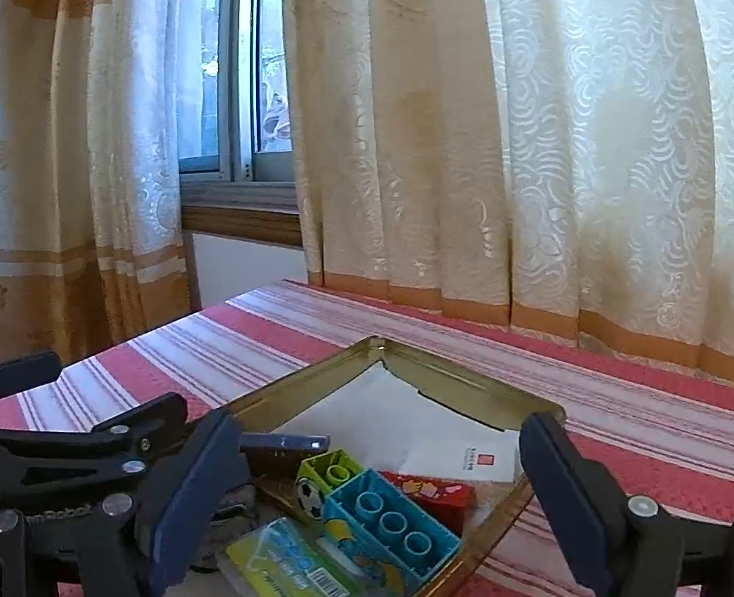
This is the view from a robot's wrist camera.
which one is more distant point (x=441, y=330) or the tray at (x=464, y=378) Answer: point (x=441, y=330)
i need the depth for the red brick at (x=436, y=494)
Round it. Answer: 24 centimeters
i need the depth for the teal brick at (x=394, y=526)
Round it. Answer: 19 centimeters
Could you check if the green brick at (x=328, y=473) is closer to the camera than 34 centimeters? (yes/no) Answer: yes
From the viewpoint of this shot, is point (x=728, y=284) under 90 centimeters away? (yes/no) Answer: yes
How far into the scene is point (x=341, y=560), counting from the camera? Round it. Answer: 20 centimeters
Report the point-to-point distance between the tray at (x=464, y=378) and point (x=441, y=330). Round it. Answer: 19 centimeters
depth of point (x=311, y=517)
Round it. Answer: 23 centimeters
